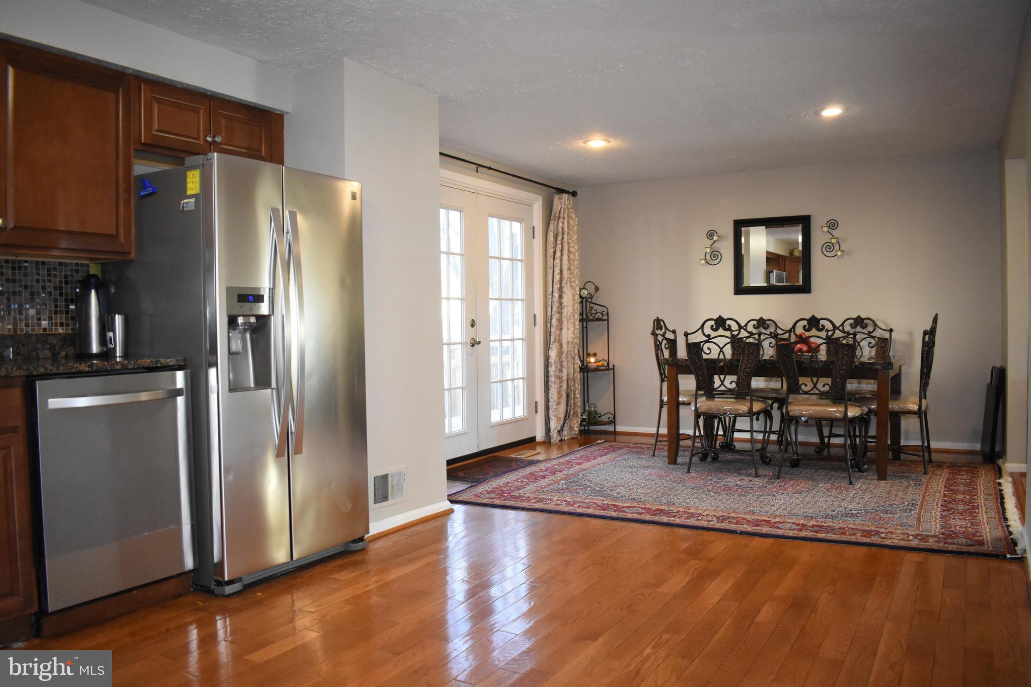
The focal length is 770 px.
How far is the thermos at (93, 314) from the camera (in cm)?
301.0
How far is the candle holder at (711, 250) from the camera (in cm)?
675.5
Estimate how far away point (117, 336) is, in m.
2.794
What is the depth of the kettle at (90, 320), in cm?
301.0
